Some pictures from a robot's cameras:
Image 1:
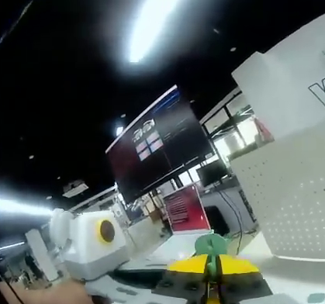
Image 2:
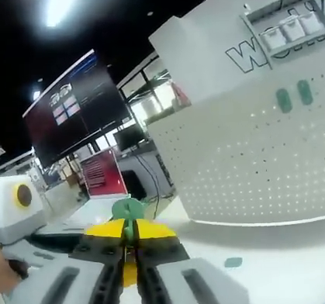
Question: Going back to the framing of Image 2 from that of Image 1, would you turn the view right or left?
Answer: right

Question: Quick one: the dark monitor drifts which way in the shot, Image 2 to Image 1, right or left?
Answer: right

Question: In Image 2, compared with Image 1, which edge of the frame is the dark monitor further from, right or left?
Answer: right

